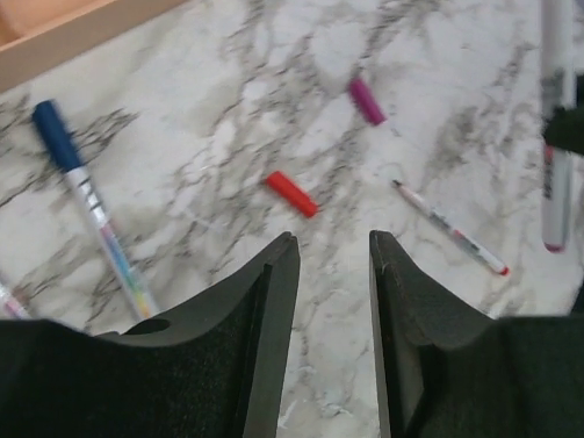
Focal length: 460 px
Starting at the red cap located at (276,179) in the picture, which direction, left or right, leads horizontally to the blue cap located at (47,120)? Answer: left
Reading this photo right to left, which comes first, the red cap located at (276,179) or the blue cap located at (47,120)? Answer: the red cap
